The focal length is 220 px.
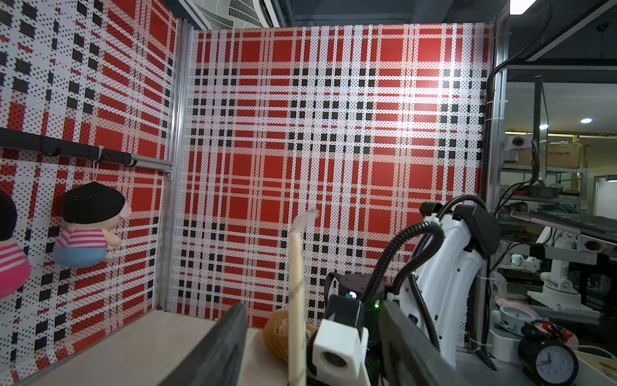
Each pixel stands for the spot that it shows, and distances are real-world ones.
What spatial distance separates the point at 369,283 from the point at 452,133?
2.096 ft

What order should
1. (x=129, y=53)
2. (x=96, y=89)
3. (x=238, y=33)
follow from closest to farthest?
(x=96, y=89) → (x=129, y=53) → (x=238, y=33)

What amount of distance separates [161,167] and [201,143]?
0.144 metres

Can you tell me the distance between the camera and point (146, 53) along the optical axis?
0.655m

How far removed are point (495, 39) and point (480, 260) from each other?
61.5cm

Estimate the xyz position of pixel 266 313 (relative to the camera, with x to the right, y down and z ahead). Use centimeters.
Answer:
(-15.1, 38.5, 72.7)

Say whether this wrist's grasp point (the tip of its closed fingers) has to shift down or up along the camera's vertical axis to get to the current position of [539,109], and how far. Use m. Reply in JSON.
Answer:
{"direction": "up", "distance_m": 0.216}

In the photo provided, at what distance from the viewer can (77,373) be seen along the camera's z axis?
0.456m

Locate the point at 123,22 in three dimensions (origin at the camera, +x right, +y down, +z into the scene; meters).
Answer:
(-0.509, -0.425, 0.584)

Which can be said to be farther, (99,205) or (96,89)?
(96,89)

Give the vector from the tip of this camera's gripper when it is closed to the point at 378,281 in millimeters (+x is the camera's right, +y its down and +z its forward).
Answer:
(63, 30, 111)

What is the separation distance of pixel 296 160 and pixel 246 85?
307 mm

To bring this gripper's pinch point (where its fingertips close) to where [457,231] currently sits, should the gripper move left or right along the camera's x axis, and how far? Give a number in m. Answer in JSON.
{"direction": "right", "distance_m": 0.247}

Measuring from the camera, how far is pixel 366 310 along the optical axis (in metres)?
0.213

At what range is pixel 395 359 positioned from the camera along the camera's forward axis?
62 mm

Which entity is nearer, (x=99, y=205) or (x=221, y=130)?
(x=99, y=205)

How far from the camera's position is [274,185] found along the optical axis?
2.407 ft

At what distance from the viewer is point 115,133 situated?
1.905ft

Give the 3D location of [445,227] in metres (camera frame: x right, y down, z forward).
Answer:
(0.234, 0.061, 0.382)

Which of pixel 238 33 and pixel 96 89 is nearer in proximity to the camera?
pixel 96 89

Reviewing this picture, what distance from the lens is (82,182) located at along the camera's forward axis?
52.3cm

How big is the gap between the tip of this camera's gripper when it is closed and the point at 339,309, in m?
0.096

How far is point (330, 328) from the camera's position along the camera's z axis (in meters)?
0.166

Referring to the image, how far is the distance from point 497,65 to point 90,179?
1.115m

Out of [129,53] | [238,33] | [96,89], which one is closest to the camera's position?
[96,89]

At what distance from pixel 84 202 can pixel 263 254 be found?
0.458 metres

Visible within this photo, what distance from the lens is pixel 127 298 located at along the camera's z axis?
65.5cm
